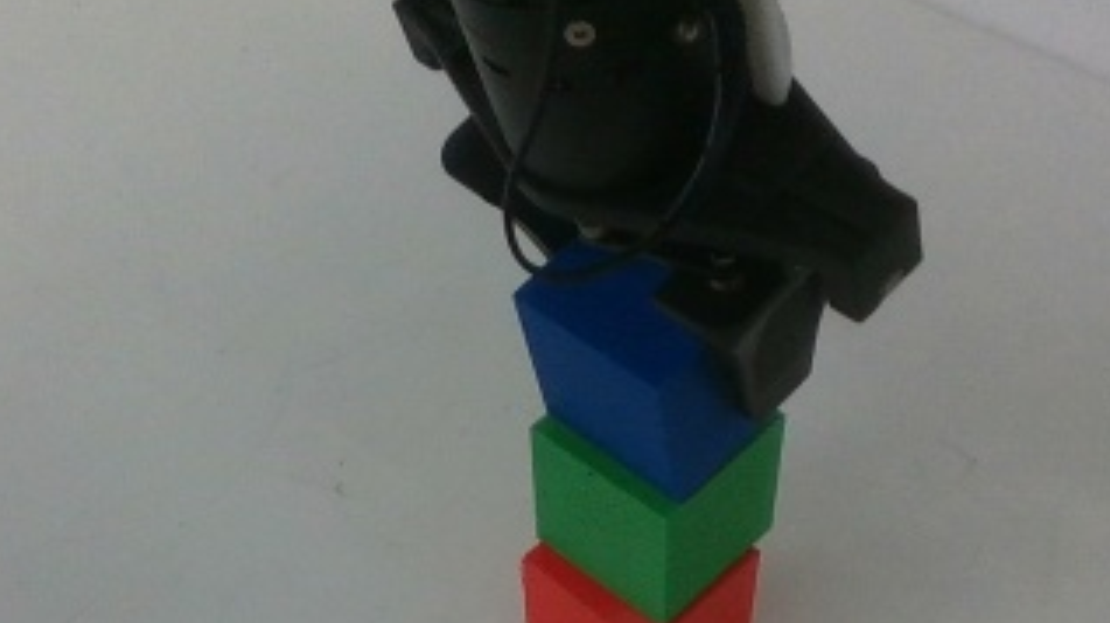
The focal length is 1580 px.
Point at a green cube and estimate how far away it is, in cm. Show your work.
Position in the image: (649, 544)
Edges: (537, 521), (772, 521)
Size in pixels = 772 - 537 = 235 px
Actual size ≈ 6.6 cm
Distance = focal length × actual size / size in pixels = 1580 × 6.6 / 235 = 44.4 cm
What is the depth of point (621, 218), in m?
0.328
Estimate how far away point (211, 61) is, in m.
0.706
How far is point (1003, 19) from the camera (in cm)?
67.9
